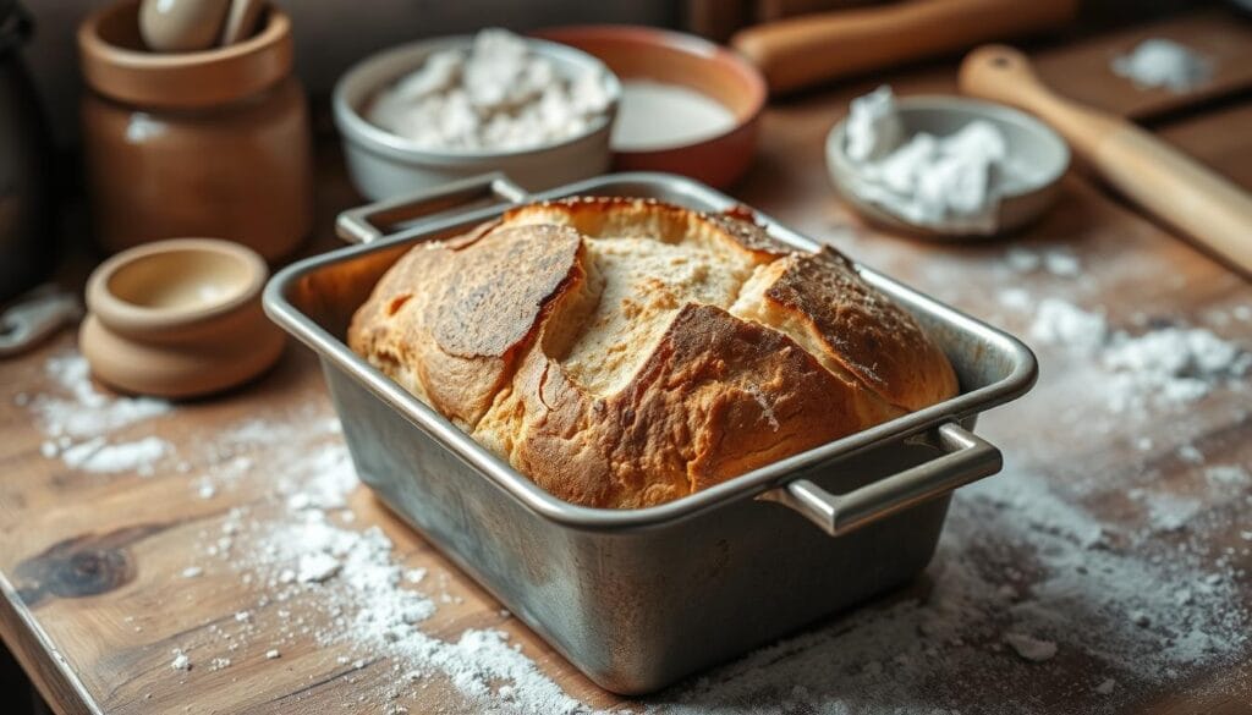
What's the spatial distance between the metal loaf pan located at (665, 550) and the white bowl of flour located at (476, 113)?
A: 0.068 m
B: 0.149 m
C: 0.714 m
D: 0.327 m
Answer: D
Which has the lower depth value, the metal loaf pan or the red rimmed bowl located at (682, 72)?
A: the red rimmed bowl
B: the metal loaf pan
Answer: B
How wide is the metal loaf pan from the gripper's point of view?
A: 0.261 m
B: 0.161 m
Answer: B
Which one is less deep in the scene, the baked bread loaf or the white bowl of flour located at (476, 113)?
A: the baked bread loaf
B: the white bowl of flour
Answer: A
Please work out how wide the baked bread loaf is.
A: 0.098 m
B: 0.457 m
C: 0.212 m
Answer: A
Need to know how long the white bowl of flour located at (476, 113) is before moving on.
A: 0.060 m
B: 0.245 m
C: 0.030 m
D: 0.122 m
Answer: D
Find the distance between the red rimmed bowl located at (682, 72) and the baked bread loaf located at (643, 348).
A: 0.175 m
B: 0.342 m
Answer: B
